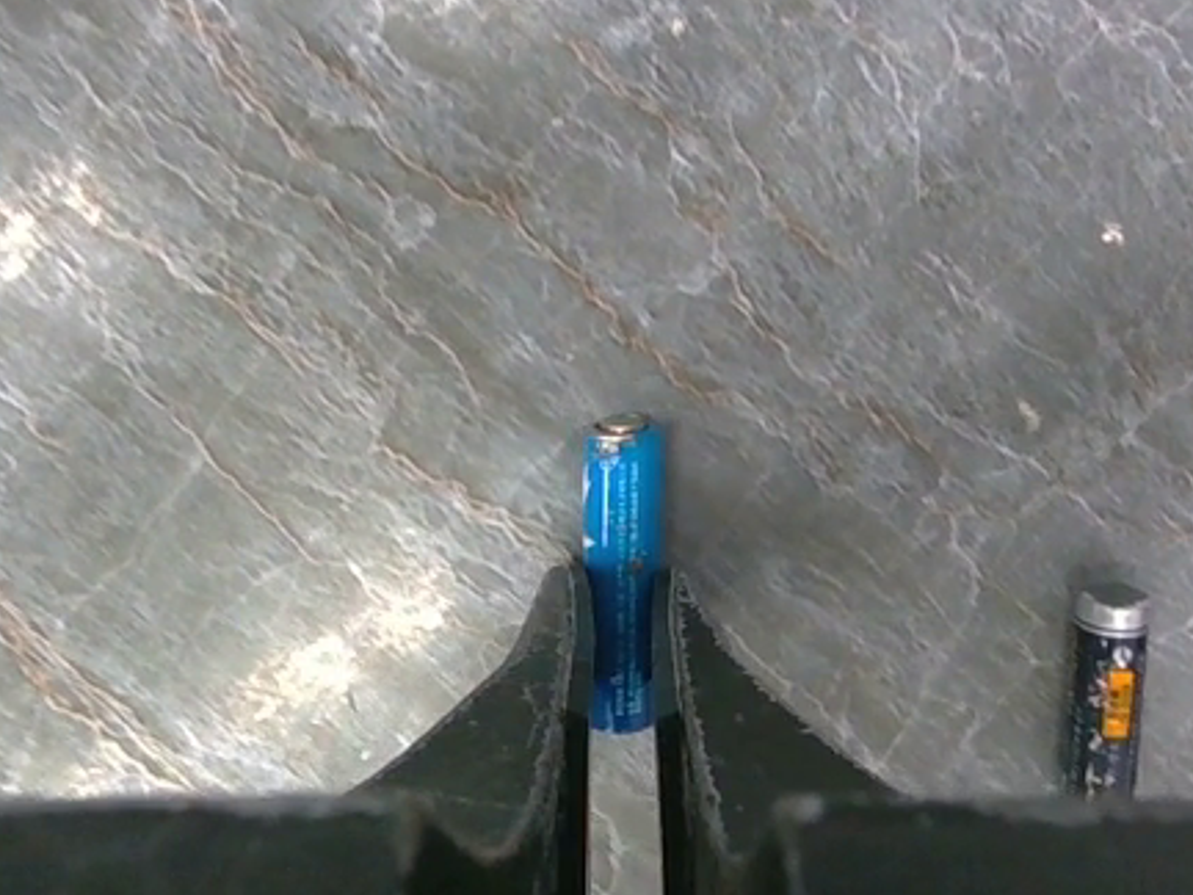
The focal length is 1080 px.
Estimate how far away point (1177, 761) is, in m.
0.163
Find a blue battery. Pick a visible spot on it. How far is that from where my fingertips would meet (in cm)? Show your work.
Where the fingertips would meet: at (622, 592), depth ~ 14.9 cm
Blue battery: at (622, 451), depth ~ 14.1 cm
Ahead = object depth - fingertip depth = 14.1 - 14.9 = -0.8 cm
Right of the fingertips ~ 0.0 cm
Down from the fingertips ~ -1.9 cm
Distance = sqrt(ahead**2 + right**2 + down**2) = sqrt((-0.8)**2 + 0.0**2 + (-1.9)**2) = 2.1 cm
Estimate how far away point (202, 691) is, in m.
0.156
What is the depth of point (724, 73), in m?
0.137
